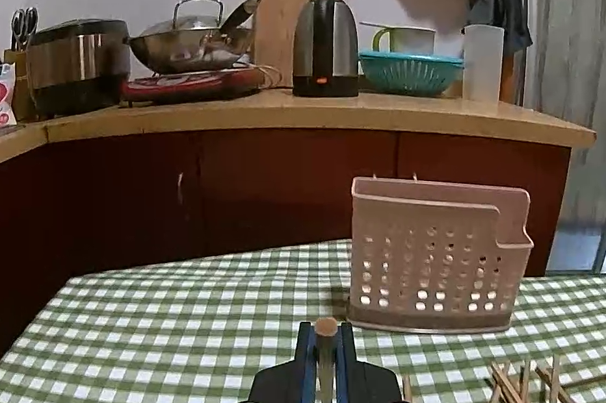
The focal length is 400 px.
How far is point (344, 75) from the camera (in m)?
0.804
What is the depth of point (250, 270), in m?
0.539
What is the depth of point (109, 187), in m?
0.729
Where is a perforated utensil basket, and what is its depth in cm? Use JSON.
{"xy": [441, 255], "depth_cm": 36.6}
